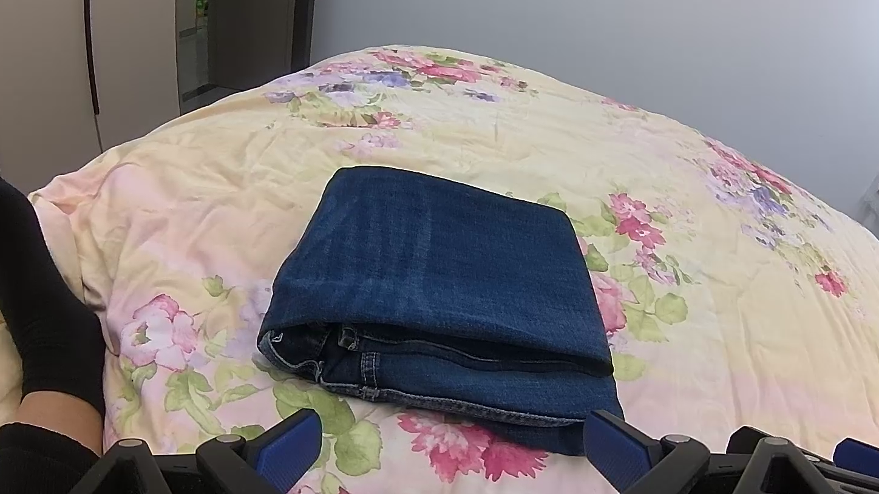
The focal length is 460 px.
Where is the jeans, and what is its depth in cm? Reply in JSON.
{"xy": [424, 292], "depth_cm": 32.4}
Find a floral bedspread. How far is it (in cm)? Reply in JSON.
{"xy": [748, 303], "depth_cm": 47.5}
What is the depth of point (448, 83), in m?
0.836
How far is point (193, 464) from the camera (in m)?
0.087
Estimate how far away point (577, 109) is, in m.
0.868
